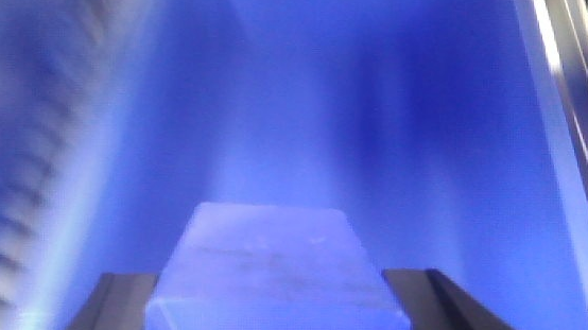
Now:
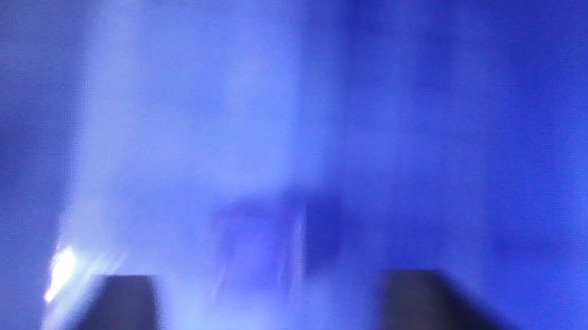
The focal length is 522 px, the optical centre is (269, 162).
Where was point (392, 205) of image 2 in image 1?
[385, 221]
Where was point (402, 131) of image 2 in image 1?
[386, 180]
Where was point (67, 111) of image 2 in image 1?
[191, 178]
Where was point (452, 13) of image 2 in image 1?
[407, 117]
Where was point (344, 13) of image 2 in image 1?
[343, 120]
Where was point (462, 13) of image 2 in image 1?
[412, 116]
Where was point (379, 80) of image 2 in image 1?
[368, 153]
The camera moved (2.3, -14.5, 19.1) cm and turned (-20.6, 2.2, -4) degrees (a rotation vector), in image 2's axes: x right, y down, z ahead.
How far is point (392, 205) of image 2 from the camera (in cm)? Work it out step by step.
In image 1: (385, 221)
Lens distortion: small
With the camera's turn undone = (385, 221) rotated by (20.6, -2.2, 4) degrees = (368, 38)
Disparity in y = 38 − 205 = -167 px
Pixels from centre = 38 − 162 = -124 px
Depth = (focal length × move down − pixels from centre × move ahead) / disparity = (522 × (-14.5) − (-124) × 19.1) / (-167) = (-7569 − (-2368.4)) / (-167) = -5200.6 / (-167) = 31.1 cm
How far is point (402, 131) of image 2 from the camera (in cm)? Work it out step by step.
In image 1: (386, 180)
Lens distortion: small
With the camera's turn undone = (386, 180) rotated by (20.6, -2.2, 4) degrees = (376, -5)
Disparity in y = -5 − 131 = -136 px
Pixels from centre = -5 − 162 = -167 px
Depth = (focal length × move down − pixels from centre × move ahead) / disparity = (522 × (-14.5) − (-167) × 19.1) / (-136) = (-7569 − (-3189.7)) / (-136) = -4379.3 / (-136) = 32.2 cm
